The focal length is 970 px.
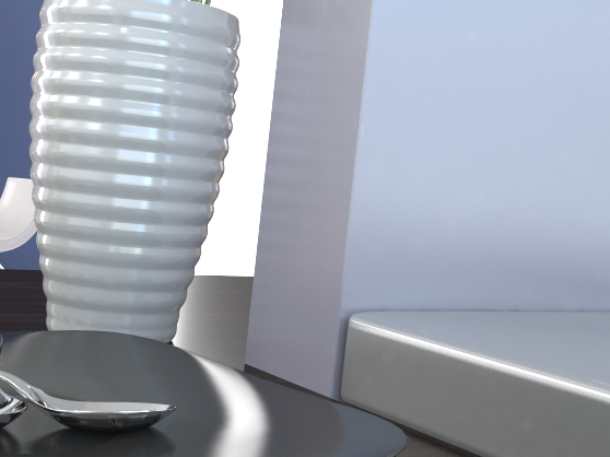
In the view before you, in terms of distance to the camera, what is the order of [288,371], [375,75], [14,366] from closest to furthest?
1. [14,366]
2. [375,75]
3. [288,371]

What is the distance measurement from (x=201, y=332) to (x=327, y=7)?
0.29 meters

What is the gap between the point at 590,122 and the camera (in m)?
0.72

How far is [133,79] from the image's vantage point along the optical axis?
0.65m

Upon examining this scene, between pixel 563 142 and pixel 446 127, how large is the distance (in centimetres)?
12

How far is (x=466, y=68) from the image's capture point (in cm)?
64

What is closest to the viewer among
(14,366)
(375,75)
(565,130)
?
(14,366)

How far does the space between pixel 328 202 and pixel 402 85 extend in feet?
0.29

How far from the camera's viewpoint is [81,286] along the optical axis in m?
0.68

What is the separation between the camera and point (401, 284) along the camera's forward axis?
2.06 feet

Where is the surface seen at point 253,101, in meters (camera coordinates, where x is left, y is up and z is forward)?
(0.37, 0.92, 6.99)

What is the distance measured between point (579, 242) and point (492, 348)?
0.25 m

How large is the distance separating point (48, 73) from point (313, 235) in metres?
0.22

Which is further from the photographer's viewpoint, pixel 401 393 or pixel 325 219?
pixel 325 219

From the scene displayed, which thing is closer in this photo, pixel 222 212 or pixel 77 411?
pixel 77 411

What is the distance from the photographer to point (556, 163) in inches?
27.7

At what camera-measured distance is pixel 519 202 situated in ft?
2.24

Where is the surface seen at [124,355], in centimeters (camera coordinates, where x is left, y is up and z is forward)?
(8, -6, 44)

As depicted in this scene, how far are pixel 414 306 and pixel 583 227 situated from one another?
6.8 inches

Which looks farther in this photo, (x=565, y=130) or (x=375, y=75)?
(x=565, y=130)

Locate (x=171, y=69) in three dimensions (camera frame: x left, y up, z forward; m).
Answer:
(0.09, 0.11, 0.66)

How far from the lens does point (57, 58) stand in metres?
0.66

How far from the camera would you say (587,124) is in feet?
2.36
